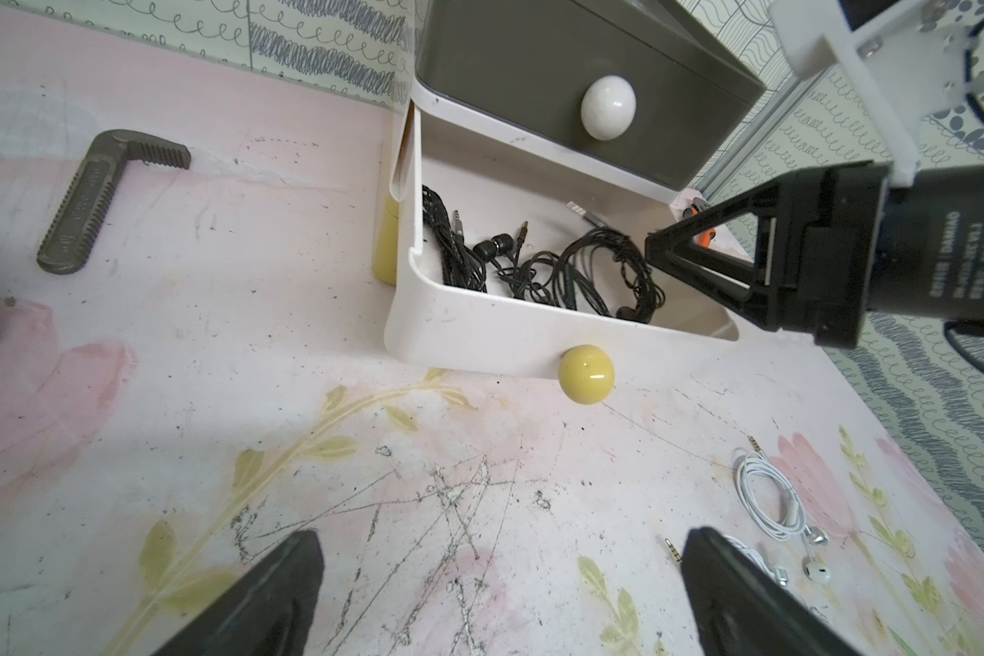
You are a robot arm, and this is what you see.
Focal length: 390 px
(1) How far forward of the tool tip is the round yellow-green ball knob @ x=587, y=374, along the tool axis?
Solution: About 9.9 centimetres along the axis.
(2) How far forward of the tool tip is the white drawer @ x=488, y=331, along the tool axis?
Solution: About 9.7 centimetres along the axis.
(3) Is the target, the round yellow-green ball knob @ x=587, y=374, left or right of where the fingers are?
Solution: I'd say right.
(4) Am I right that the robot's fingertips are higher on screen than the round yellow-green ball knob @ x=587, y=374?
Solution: No.
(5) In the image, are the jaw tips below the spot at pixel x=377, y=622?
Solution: No.
